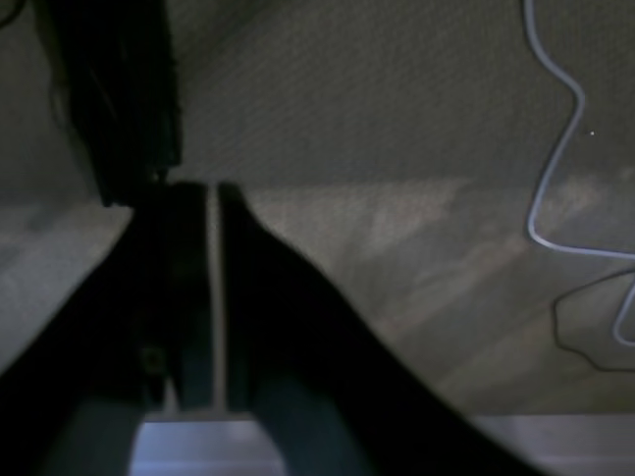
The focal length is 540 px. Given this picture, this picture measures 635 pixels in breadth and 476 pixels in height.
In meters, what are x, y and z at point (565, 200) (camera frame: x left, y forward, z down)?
(-0.312, 0.776, -0.046)

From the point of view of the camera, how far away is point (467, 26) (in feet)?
1.962

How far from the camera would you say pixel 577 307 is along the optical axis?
36.09 inches

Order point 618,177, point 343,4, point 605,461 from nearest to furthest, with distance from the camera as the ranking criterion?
point 343,4 → point 618,177 → point 605,461

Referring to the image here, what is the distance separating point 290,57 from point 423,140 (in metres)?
0.194

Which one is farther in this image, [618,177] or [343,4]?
[618,177]

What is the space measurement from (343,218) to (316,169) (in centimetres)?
8.7

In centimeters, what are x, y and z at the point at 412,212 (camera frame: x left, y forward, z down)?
(-11.9, 74.7, -3.2)

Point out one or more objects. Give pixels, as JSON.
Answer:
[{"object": "white cable", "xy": [556, 155]}]

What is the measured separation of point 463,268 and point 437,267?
0.038 m

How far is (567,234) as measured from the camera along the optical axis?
81.7 centimetres

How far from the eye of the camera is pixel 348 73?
0.606 meters

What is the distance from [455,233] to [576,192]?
5.97 inches

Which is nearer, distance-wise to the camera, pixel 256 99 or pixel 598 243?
pixel 256 99

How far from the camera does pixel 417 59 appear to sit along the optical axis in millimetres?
610

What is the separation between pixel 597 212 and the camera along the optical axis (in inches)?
31.39

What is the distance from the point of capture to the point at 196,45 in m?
0.555

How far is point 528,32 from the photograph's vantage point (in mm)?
617
